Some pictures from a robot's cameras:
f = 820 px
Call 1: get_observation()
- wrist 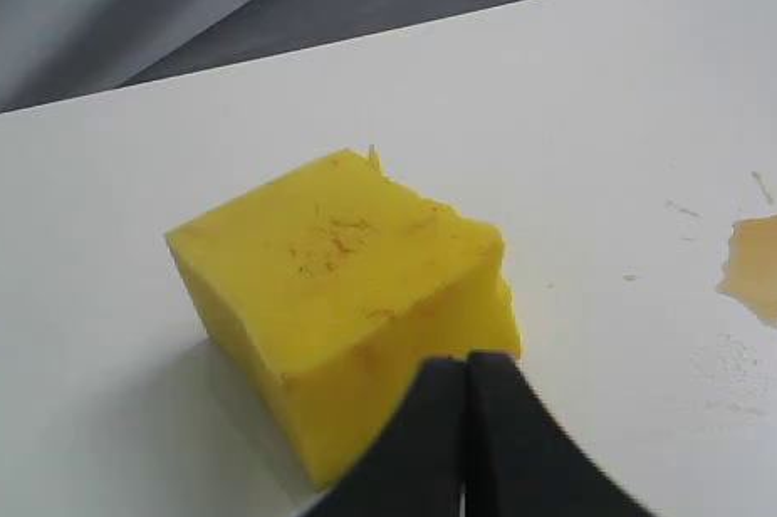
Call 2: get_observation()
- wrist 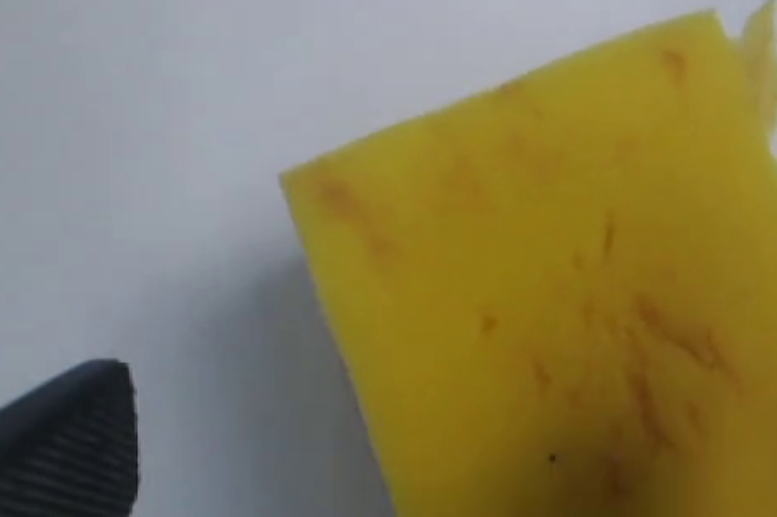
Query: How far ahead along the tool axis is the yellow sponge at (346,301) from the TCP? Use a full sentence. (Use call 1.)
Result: The remaining forward travel before the fingers are even with the yellow sponge at (346,301) is 7.0 in.
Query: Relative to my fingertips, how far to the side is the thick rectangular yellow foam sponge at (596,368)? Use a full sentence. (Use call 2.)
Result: I need to move sideways to line up with the thick rectangular yellow foam sponge at (596,368), and the move is 0.9 in to the right.
